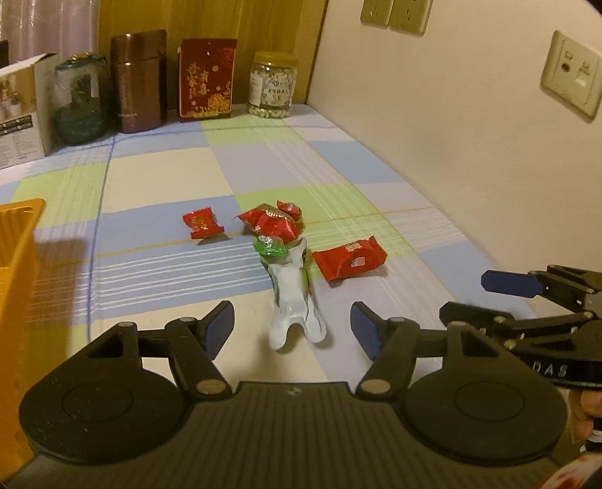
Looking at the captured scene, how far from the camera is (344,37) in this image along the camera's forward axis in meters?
0.497

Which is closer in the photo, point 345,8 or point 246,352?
point 246,352

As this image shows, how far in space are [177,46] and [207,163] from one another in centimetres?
30.6

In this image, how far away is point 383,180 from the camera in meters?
0.437

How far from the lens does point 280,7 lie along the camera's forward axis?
1.549 ft

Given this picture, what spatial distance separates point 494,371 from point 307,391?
5.1cm

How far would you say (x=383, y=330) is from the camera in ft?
0.322

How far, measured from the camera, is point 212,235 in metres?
0.272

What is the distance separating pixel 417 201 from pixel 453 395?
400 mm

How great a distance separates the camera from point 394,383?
0.198 feet

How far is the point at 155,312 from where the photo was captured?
208mm

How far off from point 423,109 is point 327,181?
0.672ft

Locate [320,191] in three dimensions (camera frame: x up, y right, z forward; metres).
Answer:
(0.063, 0.036, 0.379)

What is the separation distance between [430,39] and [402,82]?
0.323 ft

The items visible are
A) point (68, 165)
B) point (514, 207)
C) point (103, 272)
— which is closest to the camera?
point (103, 272)

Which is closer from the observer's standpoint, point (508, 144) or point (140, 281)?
point (140, 281)

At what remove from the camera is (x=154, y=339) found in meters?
0.085

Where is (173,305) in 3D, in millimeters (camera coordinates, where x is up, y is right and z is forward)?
(-56, -101, 217)

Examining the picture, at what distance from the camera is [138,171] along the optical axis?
354mm

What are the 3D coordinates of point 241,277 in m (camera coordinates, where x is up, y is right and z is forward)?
(-0.036, -0.047, 0.252)

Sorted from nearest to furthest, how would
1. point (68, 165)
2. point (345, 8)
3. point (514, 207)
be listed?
point (514, 207) → point (68, 165) → point (345, 8)

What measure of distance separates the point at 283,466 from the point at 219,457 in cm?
1.2

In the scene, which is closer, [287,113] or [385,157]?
[385,157]
